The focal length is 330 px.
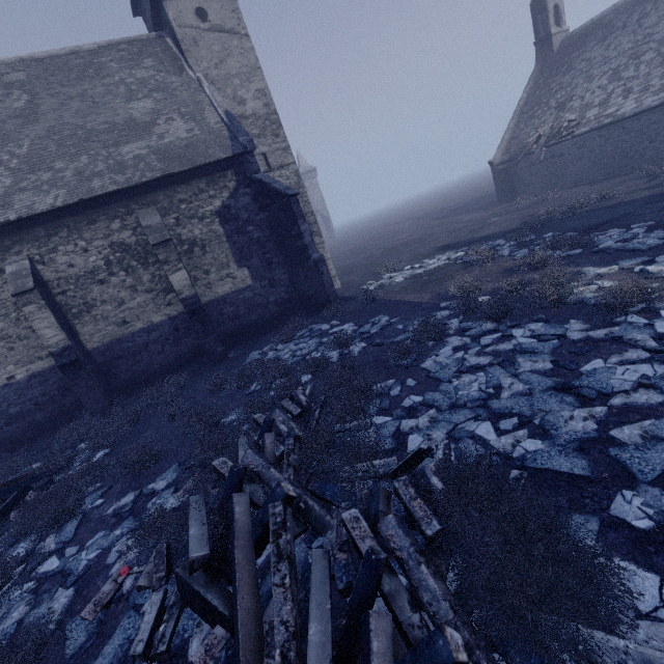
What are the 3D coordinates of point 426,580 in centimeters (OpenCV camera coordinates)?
(78, 204, 273)

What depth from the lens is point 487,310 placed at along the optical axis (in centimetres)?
762

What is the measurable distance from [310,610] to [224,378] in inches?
309

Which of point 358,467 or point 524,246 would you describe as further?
point 524,246

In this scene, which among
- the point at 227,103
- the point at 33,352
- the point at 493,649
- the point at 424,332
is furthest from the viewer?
the point at 227,103

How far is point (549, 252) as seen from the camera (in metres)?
10.3

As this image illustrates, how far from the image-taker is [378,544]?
3145 millimetres

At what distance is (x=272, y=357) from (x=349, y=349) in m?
2.97

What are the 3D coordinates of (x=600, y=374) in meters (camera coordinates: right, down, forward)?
(3.74, 0.59, 4.62)

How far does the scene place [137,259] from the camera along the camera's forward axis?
1228 cm

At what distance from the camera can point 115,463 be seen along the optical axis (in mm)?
7066

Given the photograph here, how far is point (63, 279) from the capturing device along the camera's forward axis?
37.8ft

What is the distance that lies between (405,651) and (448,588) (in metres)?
0.55

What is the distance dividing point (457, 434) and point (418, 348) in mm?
2609

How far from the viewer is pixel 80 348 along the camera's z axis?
11695mm

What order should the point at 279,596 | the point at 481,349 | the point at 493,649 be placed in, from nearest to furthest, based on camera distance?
the point at 493,649 → the point at 279,596 → the point at 481,349

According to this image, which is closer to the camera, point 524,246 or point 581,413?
point 581,413

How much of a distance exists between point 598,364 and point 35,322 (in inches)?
573

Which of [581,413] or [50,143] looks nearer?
[581,413]

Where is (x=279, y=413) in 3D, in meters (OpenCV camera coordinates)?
(-0.97, 1.51, 6.15)

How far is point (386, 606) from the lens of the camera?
9.18 feet

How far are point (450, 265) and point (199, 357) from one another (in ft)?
36.2

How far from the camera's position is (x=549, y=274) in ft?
25.9
